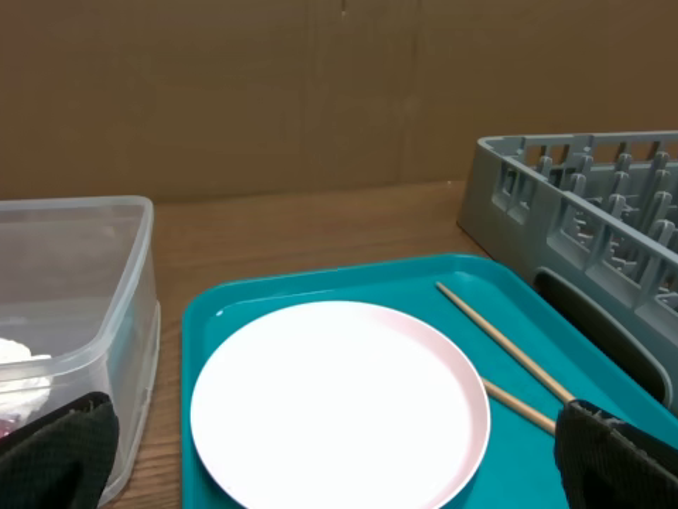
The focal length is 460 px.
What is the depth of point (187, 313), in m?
0.371
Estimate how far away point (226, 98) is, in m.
0.549
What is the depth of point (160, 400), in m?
0.314
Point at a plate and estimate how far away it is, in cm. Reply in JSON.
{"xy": [342, 419], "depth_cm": 29.6}
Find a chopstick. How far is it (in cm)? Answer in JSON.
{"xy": [517, 354], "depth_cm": 35.5}
